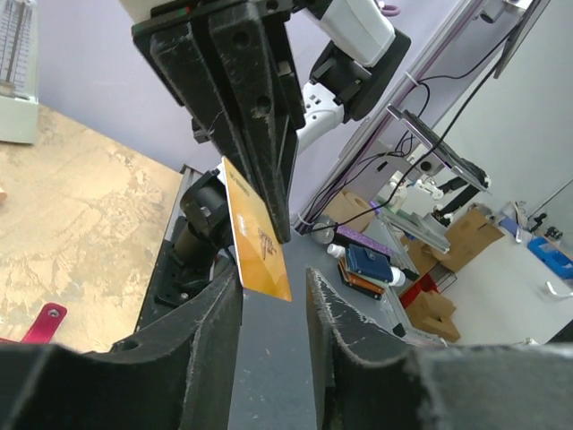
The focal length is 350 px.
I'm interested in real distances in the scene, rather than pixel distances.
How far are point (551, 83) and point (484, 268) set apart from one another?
1.349m

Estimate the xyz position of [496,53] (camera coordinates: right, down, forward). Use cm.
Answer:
(41.4, -33.4, 70.0)

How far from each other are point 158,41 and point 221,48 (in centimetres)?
2.9

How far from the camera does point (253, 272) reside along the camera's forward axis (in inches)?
5.62

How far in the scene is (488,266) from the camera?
266.0 cm

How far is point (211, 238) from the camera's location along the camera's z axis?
1.532 feet

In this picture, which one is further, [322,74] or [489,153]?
[489,153]

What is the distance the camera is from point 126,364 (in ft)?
0.135

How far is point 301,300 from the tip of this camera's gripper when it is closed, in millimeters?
503

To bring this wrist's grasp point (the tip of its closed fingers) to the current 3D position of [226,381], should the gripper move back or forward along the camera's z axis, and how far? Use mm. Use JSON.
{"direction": "back", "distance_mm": 48}

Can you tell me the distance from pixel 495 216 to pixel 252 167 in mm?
2975

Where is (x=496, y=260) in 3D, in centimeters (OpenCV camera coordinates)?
(155.1, 32.1, 262.9)

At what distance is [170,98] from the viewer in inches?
27.04

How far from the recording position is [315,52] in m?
0.667

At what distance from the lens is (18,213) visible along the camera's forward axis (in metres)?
0.434

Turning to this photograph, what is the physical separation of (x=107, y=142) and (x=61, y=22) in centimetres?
20.9

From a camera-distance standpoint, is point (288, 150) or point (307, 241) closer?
point (288, 150)

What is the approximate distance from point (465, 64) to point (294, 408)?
70.8 cm

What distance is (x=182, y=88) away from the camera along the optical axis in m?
0.171

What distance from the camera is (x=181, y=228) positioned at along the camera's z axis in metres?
0.588

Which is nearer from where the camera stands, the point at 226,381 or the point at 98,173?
the point at 226,381

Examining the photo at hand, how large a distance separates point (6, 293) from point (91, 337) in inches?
3.71

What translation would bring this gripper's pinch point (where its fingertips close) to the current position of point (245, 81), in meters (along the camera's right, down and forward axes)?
(-0.015, -0.091, 0.022)

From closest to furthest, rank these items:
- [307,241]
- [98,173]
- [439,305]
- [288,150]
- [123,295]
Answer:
[288,150]
[123,295]
[98,173]
[307,241]
[439,305]

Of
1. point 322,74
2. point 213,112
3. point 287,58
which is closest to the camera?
point 213,112

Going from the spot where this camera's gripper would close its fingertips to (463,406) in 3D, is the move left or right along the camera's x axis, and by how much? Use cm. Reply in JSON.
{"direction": "right", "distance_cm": 2.3}

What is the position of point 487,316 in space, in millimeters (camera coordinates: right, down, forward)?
(1413, 714, 2503)
